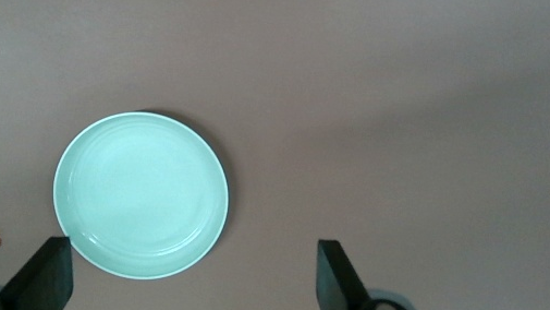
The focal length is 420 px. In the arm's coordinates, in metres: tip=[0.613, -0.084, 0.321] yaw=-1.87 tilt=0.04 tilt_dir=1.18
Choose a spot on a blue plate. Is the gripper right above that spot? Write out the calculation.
Blue plate: at (142, 189)
Where the gripper would land: (224, 115)
Offset right in the picture ≈ -0.099 m
Offset up in the picture ≈ -0.087 m
Picture right, in the arm's axes = (cos(yaw), sin(yaw)) = (cos(-1.87), sin(-1.87)) = (-0.295, -0.956)
Picture up, in the arm's axes = (-sin(yaw), cos(yaw)) = (0.956, -0.295)
Move = offset right × picture right + offset up × picture up = -0.099 × (-0.295, -0.956) + (-0.087) × (0.956, -0.295) = (-0.054, 0.120) m
Target = tip + move = (0.613, -0.084) + (-0.054, 0.120) = (0.559, 0.036) m
Length of the move = √((-0.054)² + 0.120²) = 0.132 m
Lined up (within 0.02 m)? 0.132 ≥ 0.02, so no
